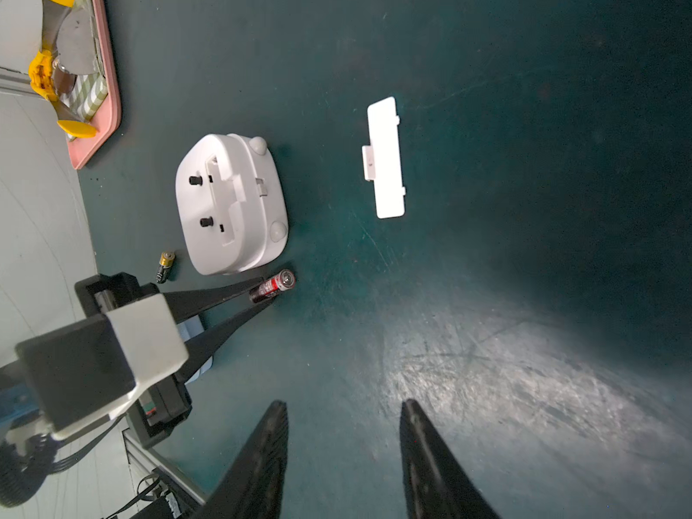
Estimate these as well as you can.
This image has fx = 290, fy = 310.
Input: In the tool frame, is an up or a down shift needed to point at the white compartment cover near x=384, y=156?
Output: up
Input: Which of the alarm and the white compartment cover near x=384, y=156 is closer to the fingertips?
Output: the white compartment cover
